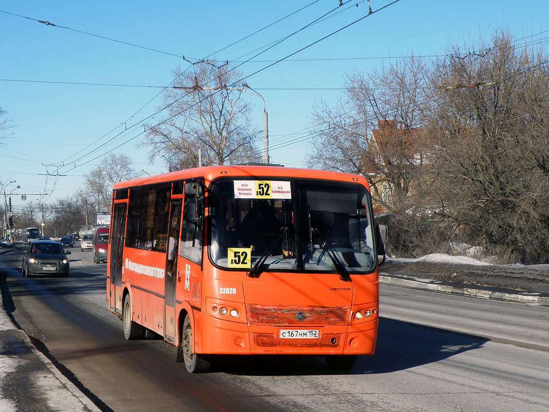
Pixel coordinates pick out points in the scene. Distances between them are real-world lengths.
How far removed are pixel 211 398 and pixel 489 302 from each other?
493 inches

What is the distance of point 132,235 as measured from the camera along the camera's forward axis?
11.1m

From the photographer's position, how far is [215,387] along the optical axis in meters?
7.10

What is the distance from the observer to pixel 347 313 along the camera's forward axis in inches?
293

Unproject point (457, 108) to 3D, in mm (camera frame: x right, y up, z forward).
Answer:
(7971, 4241, 26890)

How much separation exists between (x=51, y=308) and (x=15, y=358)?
782cm

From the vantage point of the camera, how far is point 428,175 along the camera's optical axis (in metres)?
27.8

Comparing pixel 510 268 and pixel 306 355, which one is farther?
pixel 510 268

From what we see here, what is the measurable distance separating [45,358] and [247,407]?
352 cm

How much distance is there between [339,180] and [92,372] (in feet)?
13.3

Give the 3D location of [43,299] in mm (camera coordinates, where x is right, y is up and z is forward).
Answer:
(-6731, -2732, 17902)

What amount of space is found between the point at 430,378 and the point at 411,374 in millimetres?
338

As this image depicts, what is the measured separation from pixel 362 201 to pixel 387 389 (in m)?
2.39

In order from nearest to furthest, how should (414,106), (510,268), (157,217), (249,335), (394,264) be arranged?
(249,335), (157,217), (510,268), (394,264), (414,106)

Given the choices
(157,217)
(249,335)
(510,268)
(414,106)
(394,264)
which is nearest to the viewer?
(249,335)

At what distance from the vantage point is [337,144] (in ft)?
122

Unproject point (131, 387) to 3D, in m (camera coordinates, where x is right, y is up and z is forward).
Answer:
(-1.67, -2.11, 7.18)

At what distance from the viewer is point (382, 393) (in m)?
6.77

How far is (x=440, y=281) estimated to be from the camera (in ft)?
73.8

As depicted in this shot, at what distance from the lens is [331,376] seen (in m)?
7.81

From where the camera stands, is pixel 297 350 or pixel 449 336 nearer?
pixel 297 350

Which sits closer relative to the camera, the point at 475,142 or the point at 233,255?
the point at 233,255

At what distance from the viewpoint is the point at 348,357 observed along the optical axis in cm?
802
